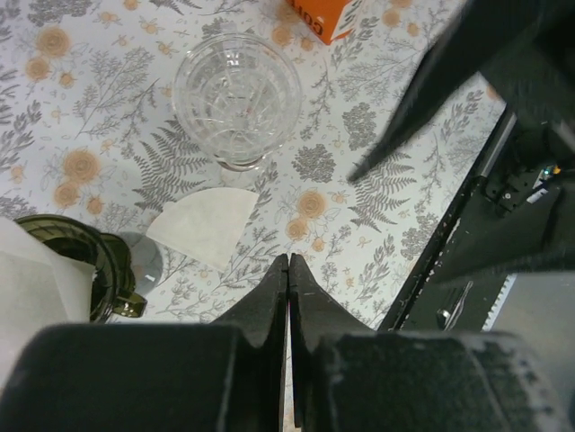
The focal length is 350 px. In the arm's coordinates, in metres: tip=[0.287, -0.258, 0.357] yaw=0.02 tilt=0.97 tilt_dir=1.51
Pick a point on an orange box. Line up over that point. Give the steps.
Orange box: pixel (332, 18)
Where the gripper would land: (263, 255)
Offset right in the image ≈ 0.087 m
Offset up in the image ≈ 0.308 m
Image right, in the arm's axes = (cos(yaw), sin(yaw)) = (cos(0.02), sin(0.02)) = (1.000, 0.020)
Image up, in the arm's axes = (-sin(yaw), cos(yaw)) = (-0.020, 1.000)
Move = offset right × image right + offset up × image up = 0.087 × (1.000, 0.020) + 0.308 × (-0.020, 1.000) = (0.081, 0.310) m
Target = tip + move = (0.287, -0.258) + (0.081, 0.310) = (0.368, 0.052) m
Distance to move = √(0.081² + 0.310²) = 0.320 m
Already lined up (within 0.02 m)? 0.320 ≥ 0.02, so no
